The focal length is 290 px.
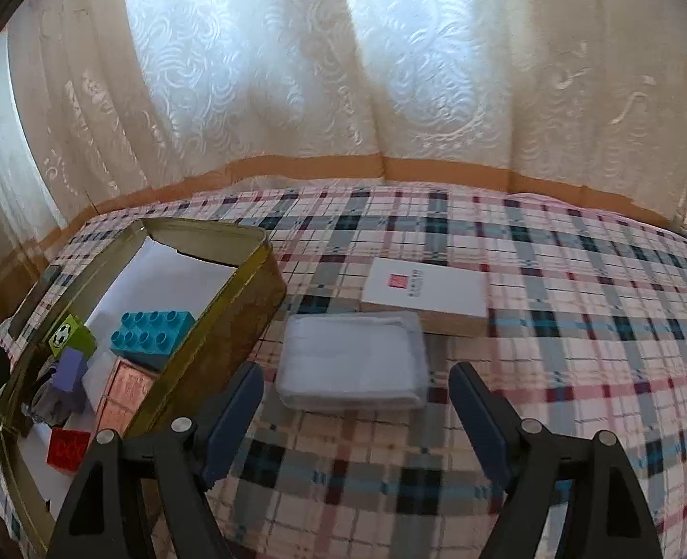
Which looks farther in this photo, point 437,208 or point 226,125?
point 226,125

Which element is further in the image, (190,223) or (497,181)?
(497,181)

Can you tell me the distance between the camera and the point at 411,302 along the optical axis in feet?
0.550

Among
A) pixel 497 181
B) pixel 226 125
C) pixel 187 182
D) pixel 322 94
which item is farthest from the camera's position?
pixel 187 182

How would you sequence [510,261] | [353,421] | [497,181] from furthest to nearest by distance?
[497,181] → [510,261] → [353,421]

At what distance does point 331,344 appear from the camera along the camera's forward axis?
0.512ft

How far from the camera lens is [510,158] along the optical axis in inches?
10.62

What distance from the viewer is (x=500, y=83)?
207mm

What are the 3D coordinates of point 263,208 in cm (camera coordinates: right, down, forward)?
(-9.5, -8.4, 32.9)

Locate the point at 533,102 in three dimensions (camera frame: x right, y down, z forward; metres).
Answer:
(0.193, -0.185, 0.213)

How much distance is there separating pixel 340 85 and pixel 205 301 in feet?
0.796

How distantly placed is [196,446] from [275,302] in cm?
15.0

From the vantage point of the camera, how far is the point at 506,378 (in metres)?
0.148

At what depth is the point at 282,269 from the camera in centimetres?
24.4

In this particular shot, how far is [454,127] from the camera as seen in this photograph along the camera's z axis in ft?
0.850

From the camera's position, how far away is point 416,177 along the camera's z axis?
31.9cm

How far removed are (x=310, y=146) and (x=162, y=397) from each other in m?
0.298

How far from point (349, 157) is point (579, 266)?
0.269m

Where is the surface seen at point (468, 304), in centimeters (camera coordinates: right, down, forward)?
(7.4, 1.4, 16.2)

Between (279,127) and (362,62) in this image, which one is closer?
(362,62)

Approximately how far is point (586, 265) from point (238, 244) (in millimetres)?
308

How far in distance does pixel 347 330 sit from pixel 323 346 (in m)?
0.016

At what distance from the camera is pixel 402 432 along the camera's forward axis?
13.7 centimetres
